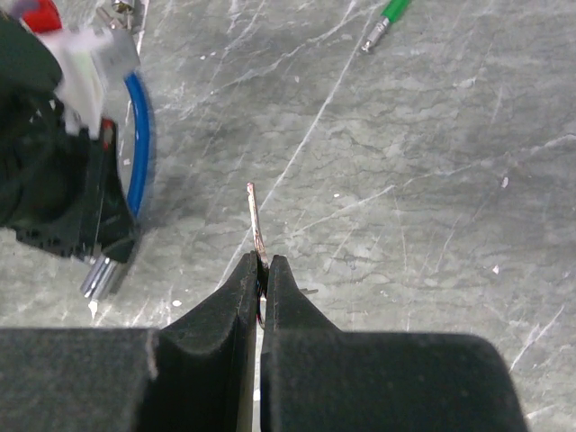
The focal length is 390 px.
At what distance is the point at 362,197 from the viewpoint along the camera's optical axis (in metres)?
0.32

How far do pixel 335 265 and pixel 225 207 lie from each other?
10.9 cm

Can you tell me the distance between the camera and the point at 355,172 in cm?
32.5

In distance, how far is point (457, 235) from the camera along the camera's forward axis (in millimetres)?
307

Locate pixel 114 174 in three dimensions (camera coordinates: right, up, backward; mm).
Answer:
(-131, 32, -291)

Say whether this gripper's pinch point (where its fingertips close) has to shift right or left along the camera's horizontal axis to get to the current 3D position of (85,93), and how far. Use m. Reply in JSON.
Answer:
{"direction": "left", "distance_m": 0.118}

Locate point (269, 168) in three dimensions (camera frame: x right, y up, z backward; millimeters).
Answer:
(-16, 41, -341)

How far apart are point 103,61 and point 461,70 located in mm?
265

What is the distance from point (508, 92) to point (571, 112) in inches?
1.83

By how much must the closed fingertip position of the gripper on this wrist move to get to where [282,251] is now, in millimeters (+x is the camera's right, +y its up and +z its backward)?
(3, -12, -185)

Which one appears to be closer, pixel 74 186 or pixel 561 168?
pixel 74 186

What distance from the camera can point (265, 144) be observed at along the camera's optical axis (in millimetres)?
343

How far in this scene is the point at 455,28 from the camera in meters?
0.32

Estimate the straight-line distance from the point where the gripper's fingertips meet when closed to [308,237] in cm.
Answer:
18.3

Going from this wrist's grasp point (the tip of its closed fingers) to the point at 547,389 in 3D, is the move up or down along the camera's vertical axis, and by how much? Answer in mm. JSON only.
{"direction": "down", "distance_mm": 109}

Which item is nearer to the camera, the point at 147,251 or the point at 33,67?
the point at 33,67

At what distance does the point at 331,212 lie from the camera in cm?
32.7

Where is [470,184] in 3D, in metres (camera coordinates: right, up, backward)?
(0.142, 0.025, -0.307)

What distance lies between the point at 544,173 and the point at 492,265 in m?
0.08

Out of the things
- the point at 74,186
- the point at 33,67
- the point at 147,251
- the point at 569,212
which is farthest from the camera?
the point at 147,251

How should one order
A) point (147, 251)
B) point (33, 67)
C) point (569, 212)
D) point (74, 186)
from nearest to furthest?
point (33, 67) → point (74, 186) → point (569, 212) → point (147, 251)

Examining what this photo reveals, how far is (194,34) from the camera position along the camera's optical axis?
1.192ft

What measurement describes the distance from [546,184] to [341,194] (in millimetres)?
154

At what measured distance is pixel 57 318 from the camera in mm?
377

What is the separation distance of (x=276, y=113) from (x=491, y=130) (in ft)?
0.57

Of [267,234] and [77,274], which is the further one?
[77,274]

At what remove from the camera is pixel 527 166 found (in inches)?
11.78
